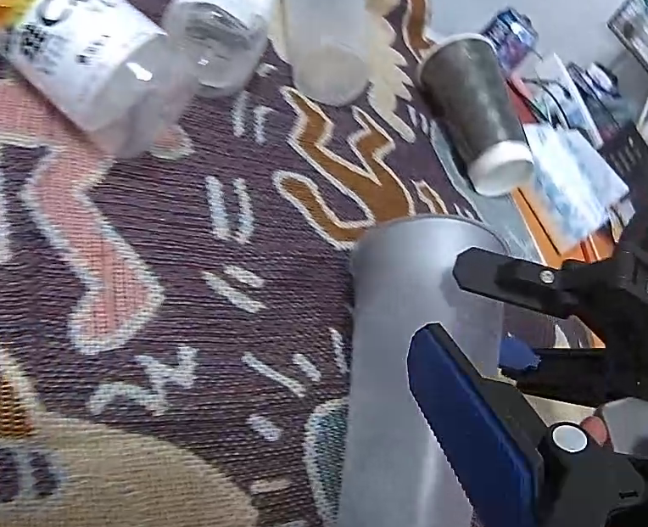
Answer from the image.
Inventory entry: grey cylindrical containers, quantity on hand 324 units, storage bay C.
(1) Depth reading at pixel [164, 458]? Tell me briefly.
Solution: Depth: 7.4 inches.
(2) In terms of depth, which comes first from the camera: the yellow-capped bottle at [63, 31] or the grey paper cup at [475, 109]? Answer in a sentence.
Solution: The yellow-capped bottle is closer.
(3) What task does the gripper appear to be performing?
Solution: Grasping a grey cylinder
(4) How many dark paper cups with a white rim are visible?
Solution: One
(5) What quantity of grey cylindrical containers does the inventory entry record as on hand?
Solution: 324 units
(6) Compute the norm of the vector from pixel [534, 253] to pixel [354, 171]. Tell me briefly.
Solution: About 8.8 inches apart.
(7) Now find how far the yellow-capped bottle at [63, 31] is from the grey paper cup at [475, 109]. Tell me briefly.
Solution: Around 14.1 inches.
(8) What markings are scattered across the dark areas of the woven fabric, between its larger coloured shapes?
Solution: Short pale dashes
